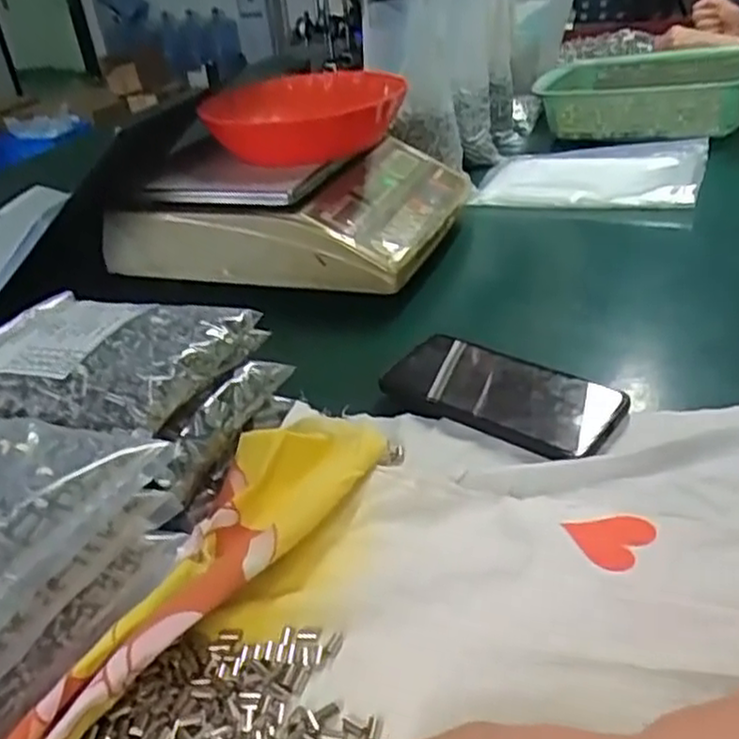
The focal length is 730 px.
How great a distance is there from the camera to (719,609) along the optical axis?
35.1 cm

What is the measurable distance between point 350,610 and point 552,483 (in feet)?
0.473

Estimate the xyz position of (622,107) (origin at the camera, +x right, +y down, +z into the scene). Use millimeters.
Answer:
(337, -348, 970)

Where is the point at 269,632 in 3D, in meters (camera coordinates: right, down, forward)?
(-0.051, 0.134, 0.371)

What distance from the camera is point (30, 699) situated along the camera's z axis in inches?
12.46

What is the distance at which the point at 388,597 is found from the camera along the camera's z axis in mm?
377

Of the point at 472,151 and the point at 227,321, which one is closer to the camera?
the point at 227,321

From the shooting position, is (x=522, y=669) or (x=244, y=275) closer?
(x=522, y=669)

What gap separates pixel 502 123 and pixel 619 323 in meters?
0.533

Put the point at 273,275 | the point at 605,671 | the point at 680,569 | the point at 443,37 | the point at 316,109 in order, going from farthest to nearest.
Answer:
1. the point at 443,37
2. the point at 316,109
3. the point at 273,275
4. the point at 680,569
5. the point at 605,671

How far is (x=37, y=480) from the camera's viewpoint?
1.102 feet

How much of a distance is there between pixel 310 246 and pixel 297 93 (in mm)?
246

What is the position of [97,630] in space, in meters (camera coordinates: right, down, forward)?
(-0.131, 0.125, 0.350)

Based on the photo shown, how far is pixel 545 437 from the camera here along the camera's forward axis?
1.511 ft

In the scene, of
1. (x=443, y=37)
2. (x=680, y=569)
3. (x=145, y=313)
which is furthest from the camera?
(x=443, y=37)

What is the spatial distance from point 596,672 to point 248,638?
0.554 ft

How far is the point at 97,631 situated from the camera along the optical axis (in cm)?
35.0

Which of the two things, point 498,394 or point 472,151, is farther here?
point 472,151

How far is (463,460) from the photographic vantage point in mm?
462

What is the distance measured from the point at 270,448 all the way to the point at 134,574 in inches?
4.20

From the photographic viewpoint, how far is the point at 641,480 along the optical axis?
43.0 centimetres

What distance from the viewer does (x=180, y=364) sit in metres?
0.428

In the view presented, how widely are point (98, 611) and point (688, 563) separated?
0.297 m
